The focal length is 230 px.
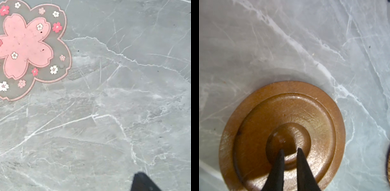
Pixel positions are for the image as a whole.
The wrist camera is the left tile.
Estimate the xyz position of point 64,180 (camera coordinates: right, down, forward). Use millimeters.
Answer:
(-40, 93, 300)

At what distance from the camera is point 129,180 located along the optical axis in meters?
0.308

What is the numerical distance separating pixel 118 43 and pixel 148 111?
9.5cm

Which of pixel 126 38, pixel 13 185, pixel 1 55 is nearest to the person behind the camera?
pixel 13 185

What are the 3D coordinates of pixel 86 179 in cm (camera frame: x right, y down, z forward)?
(-1.4, 9.1, 30.3)

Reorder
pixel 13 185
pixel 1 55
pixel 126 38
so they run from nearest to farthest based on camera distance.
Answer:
1. pixel 13 185
2. pixel 1 55
3. pixel 126 38

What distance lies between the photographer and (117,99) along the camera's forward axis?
326 millimetres

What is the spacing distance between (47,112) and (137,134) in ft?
0.377

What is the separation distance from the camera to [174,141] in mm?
322

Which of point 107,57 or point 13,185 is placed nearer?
point 13,185

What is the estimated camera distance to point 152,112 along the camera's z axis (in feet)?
1.074

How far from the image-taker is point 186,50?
1.149ft

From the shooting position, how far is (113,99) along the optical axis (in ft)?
1.071

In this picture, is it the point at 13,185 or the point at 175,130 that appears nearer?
the point at 13,185

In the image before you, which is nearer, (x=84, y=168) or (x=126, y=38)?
(x=84, y=168)

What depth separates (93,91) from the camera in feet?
1.070

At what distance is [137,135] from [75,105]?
0.083 meters

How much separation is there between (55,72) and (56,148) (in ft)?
0.305

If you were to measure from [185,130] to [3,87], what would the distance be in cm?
23.9

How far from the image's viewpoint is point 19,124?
0.307 m

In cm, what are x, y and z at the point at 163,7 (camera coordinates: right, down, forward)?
(10.0, -12.5, 36.2)

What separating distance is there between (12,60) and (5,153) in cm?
11.9

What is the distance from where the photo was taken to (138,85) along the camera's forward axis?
0.333 meters
